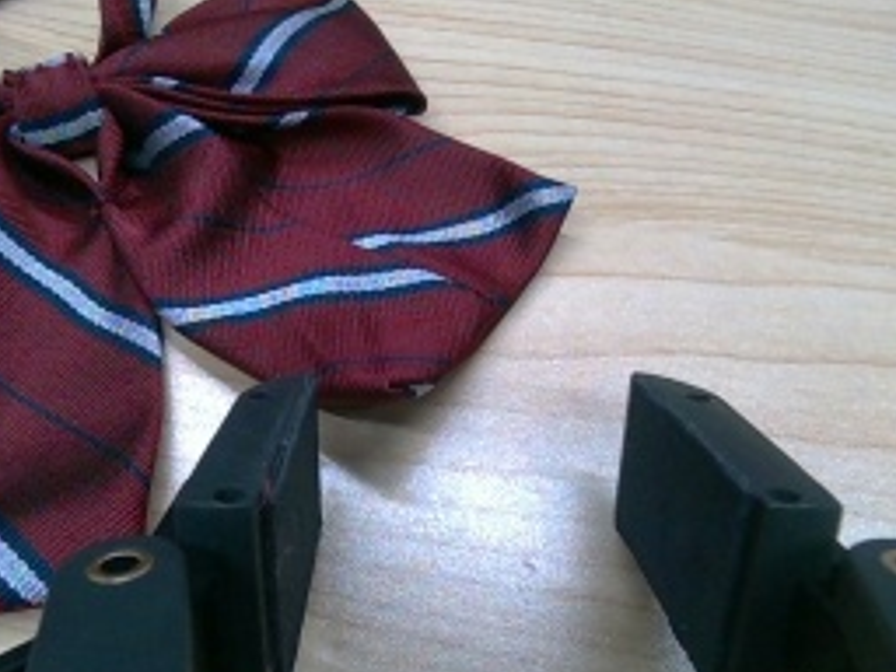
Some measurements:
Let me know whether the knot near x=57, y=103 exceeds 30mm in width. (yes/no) No
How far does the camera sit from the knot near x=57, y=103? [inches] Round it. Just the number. 5
